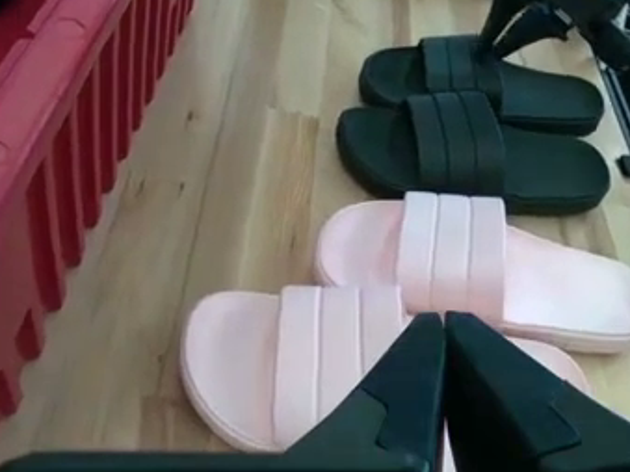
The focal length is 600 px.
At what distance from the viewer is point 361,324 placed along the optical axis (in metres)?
0.337

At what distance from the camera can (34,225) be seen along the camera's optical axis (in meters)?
0.285

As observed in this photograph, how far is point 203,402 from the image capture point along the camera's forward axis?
334 mm

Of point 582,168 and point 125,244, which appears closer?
point 125,244

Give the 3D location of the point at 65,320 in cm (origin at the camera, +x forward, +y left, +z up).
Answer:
(37.2, 14.4, -4.9)

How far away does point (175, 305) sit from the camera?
39.1cm

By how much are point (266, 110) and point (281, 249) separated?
14.7 cm

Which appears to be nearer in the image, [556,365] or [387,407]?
[387,407]

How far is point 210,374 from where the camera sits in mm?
337

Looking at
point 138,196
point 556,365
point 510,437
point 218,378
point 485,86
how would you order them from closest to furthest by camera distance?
1. point 510,437
2. point 218,378
3. point 556,365
4. point 138,196
5. point 485,86

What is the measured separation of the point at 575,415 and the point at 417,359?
0.076 ft

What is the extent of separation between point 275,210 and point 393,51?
8.57 inches

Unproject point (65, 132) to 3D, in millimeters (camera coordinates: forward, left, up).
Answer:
(288, 112, 47)

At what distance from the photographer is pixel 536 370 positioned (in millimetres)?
75

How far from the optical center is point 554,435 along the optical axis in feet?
0.193

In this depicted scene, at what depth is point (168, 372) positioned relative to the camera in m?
0.362

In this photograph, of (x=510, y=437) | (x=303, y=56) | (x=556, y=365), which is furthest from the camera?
(x=303, y=56)

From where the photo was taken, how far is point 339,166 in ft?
1.625

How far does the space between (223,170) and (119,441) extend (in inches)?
8.31

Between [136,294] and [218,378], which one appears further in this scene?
[136,294]

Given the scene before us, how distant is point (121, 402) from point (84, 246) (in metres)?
0.105

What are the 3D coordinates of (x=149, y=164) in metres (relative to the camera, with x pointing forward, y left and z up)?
(0.459, 0.119, 0.052)

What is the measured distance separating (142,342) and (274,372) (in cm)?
8.8
